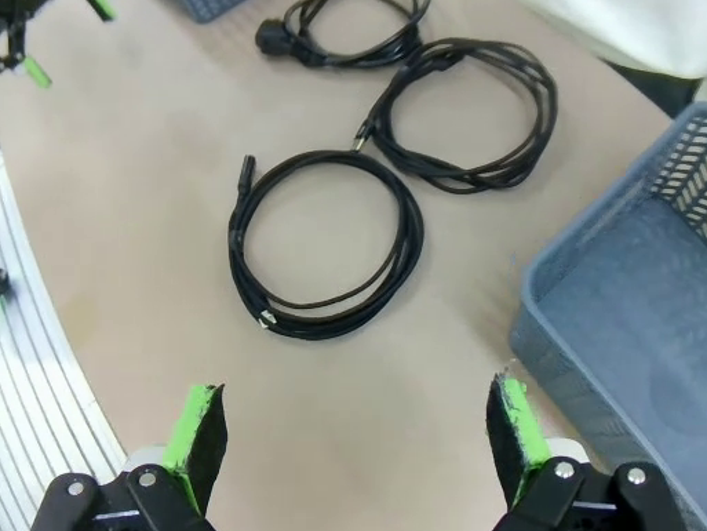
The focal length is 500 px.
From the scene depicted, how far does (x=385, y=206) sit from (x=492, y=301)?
0.400 ft

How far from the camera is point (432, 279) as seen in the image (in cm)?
39.7

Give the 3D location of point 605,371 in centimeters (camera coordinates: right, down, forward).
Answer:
(19.6, 8.4, 34.8)

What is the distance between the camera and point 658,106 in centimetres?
44.6

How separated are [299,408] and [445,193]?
0.22 m

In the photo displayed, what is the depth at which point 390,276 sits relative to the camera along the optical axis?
1.292ft

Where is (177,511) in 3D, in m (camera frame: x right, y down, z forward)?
(-0.033, 0.046, 0.082)

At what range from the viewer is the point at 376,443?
35.9 centimetres

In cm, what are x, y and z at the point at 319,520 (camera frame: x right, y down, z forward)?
(-2.7, 19.3, 34.4)

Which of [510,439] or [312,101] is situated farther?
[312,101]

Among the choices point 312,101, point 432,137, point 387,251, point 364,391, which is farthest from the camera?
point 312,101

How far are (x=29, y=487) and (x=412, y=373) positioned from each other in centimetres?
53.8

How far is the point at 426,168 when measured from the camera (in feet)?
1.37

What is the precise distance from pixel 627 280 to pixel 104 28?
700 millimetres

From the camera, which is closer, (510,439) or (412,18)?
(510,439)

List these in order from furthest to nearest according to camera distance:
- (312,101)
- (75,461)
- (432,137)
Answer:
1. (75,461)
2. (312,101)
3. (432,137)

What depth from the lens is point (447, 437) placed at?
1.160ft

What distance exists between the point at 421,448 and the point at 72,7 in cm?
77.2

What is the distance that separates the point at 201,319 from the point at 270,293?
0.213 feet

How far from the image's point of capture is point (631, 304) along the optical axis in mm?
363

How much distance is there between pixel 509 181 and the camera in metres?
0.41

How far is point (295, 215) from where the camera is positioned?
43.3 centimetres

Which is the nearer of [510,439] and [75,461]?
[510,439]
